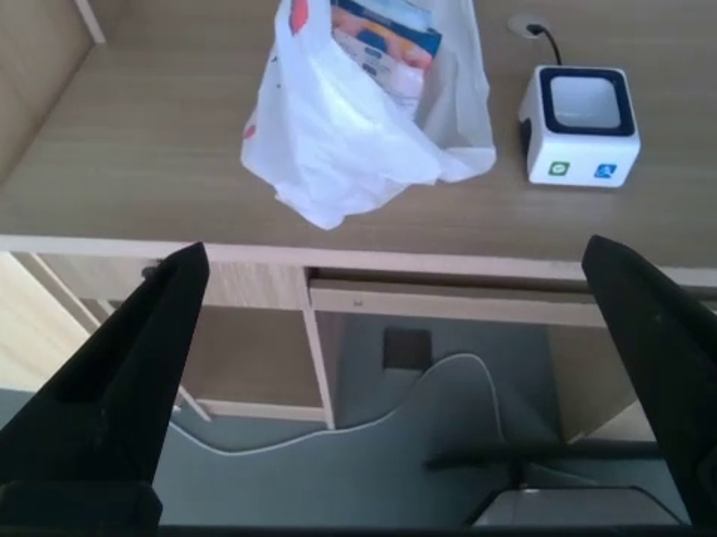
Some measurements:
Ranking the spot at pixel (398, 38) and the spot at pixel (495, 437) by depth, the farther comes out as the spot at pixel (495, 437).
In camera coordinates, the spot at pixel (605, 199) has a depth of 0.507 m.
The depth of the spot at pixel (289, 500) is 0.987 m.
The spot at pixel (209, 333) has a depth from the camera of 1.056 m.
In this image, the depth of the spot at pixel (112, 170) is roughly 0.523 m.
